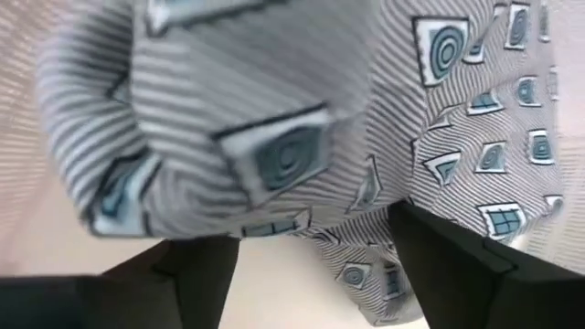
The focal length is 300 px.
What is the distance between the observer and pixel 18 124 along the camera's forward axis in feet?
0.58

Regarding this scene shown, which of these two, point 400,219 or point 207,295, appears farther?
point 400,219

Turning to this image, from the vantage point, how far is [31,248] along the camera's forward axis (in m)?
0.18

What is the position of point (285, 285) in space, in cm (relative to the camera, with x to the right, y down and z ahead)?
(-0.4, 8.5, 20.5)

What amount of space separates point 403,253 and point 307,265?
12.2cm

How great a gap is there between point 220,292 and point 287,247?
12.4cm

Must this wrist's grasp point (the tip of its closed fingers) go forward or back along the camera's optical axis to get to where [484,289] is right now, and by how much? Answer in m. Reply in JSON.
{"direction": "back", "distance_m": 0.046}

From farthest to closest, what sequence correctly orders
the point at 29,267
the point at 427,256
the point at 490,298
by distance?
1. the point at 29,267
2. the point at 427,256
3. the point at 490,298

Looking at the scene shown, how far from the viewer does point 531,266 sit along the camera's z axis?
0.06 metres

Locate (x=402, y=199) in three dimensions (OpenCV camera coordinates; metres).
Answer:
(0.039, 0.013, 0.103)

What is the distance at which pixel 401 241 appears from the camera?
0.10 metres

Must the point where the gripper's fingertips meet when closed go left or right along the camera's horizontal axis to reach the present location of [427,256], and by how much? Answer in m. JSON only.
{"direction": "right", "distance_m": 0.028}

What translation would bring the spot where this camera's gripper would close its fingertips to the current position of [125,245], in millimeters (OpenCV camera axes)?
(-115, 34, 77)

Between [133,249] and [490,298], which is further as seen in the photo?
[133,249]

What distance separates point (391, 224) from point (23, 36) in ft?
0.76

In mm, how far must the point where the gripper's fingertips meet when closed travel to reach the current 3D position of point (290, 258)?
109

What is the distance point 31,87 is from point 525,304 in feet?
0.81

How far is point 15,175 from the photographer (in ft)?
0.57

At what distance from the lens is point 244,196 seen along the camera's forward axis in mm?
62

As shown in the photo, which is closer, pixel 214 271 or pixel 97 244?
pixel 214 271

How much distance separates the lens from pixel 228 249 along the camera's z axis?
89 millimetres

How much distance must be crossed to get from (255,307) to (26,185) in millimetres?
160

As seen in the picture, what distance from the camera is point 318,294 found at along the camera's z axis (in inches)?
8.26

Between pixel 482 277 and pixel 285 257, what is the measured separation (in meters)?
0.15

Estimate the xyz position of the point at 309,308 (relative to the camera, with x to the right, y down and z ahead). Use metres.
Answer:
(0.013, 0.103, 0.208)

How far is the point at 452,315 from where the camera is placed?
0.240 feet

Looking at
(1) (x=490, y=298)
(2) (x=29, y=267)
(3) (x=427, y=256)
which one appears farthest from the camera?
(2) (x=29, y=267)
